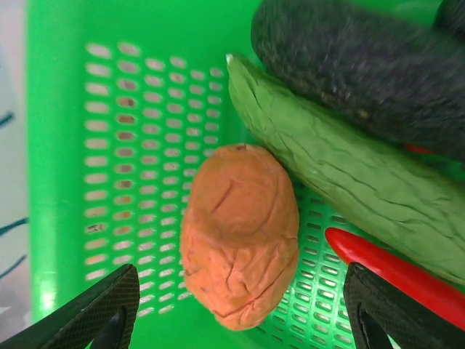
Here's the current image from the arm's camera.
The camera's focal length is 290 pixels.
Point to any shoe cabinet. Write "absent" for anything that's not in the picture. absent
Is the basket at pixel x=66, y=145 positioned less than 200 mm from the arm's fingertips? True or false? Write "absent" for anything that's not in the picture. true
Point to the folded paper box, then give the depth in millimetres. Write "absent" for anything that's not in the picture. absent
